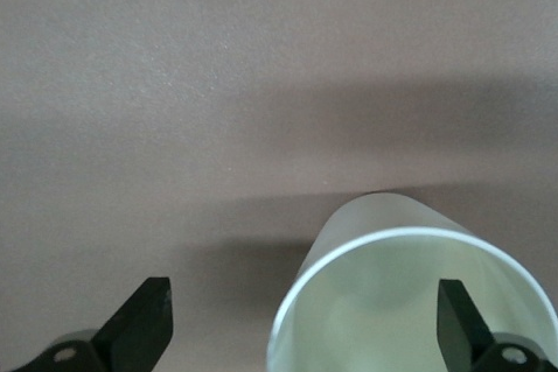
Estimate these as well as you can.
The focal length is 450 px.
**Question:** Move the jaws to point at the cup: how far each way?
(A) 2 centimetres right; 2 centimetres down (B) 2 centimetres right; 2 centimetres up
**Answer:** A

